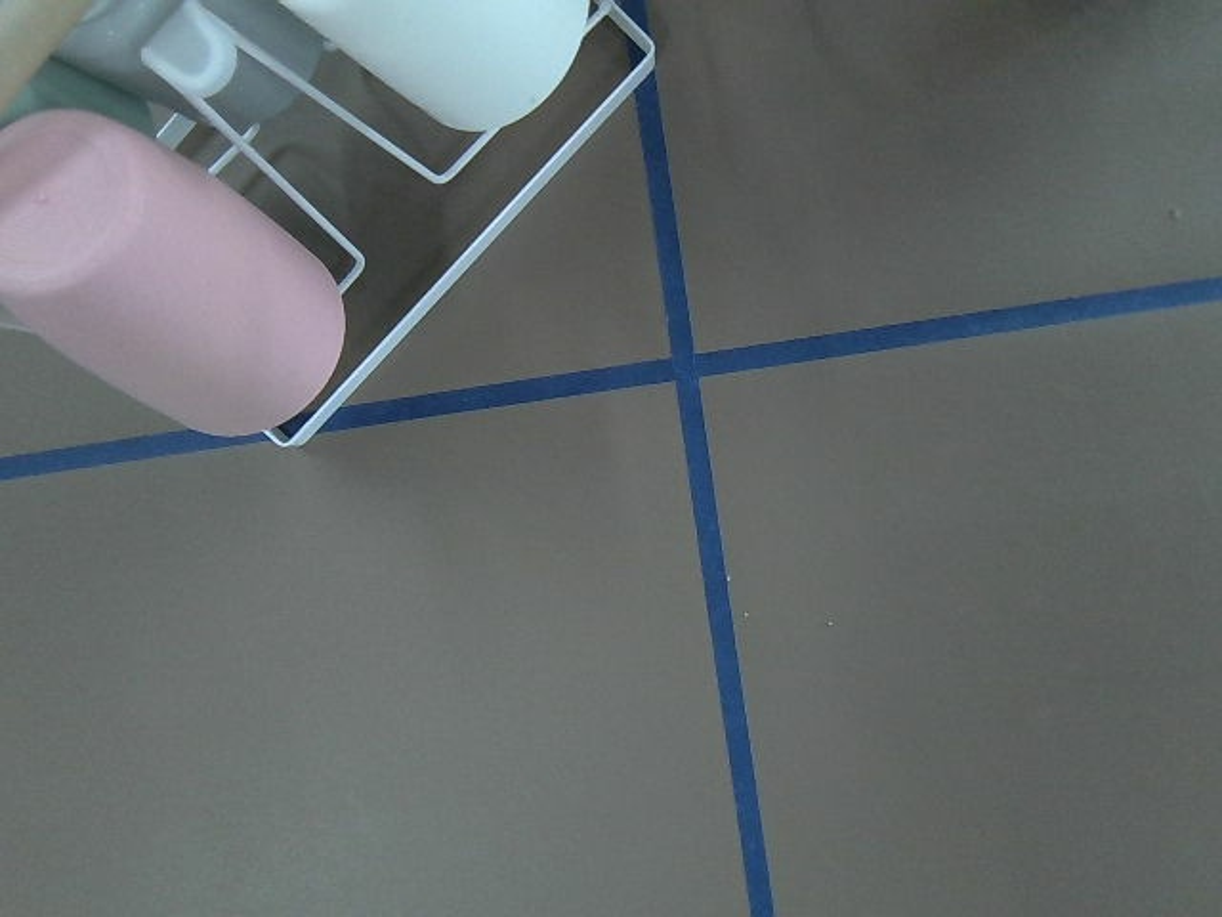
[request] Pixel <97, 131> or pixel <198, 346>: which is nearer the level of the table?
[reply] It's pixel <198, 346>.
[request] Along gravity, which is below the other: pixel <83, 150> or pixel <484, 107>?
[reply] It's pixel <484, 107>.
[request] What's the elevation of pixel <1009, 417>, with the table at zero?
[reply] Its height is 0.0 cm.
